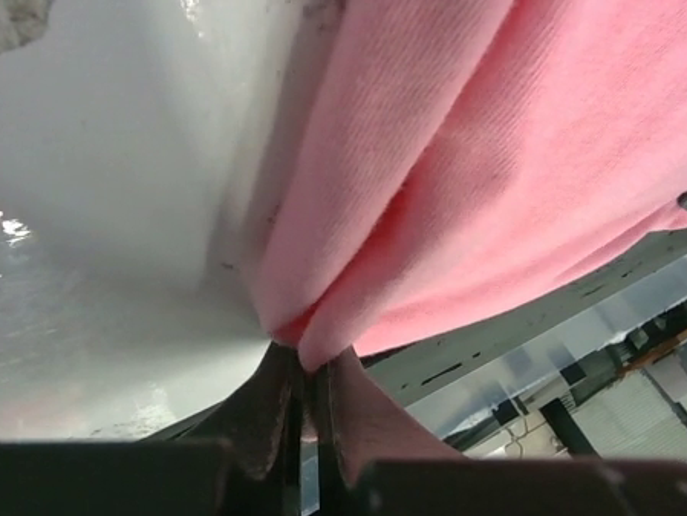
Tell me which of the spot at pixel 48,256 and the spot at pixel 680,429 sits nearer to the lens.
The spot at pixel 48,256
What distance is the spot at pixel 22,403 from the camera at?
0.11m
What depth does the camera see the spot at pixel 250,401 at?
0.09m
